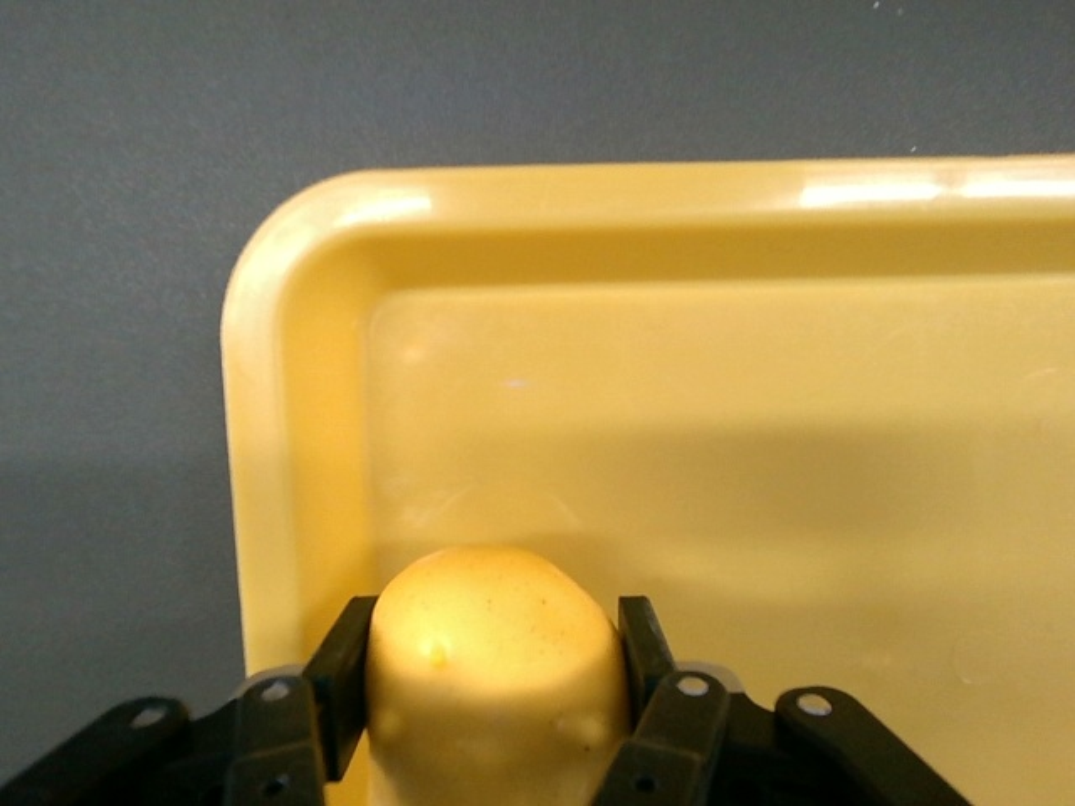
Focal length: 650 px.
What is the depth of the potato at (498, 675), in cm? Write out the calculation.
True span ≈ 5.4 cm
Edge pixels: (367, 675), (625, 675)
Apparent span = 625 − 367 = 258 px
Distance = focal length × true span ÷ apparent span = 650 × 5.4 ÷ 258 = 13.6 cm
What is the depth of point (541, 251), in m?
0.16
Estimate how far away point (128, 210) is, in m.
0.18
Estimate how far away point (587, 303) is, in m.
0.18
